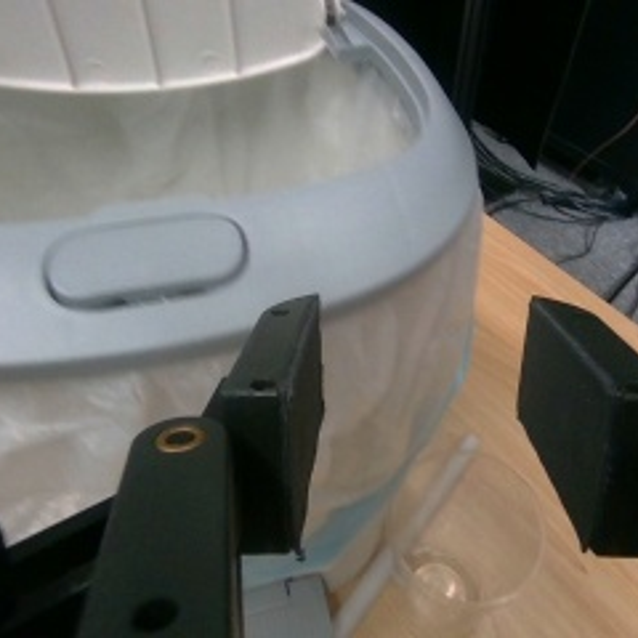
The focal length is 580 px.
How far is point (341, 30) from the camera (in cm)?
23.0
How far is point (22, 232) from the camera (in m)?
0.123
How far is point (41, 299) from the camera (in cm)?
11.5
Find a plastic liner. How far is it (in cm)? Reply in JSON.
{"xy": [136, 413], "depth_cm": 12.5}
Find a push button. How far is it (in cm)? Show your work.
Pixel: (147, 256)
Opposite edges: (44, 276), (249, 244)
Span in pixels = √((249 - 44)² + (276 - 244)²) = 207 px
Physical span ≈ 4.2 cm
Depth = focal length · physical span / span in pixels = 580 · 4.2 / 207 = 11.8 cm
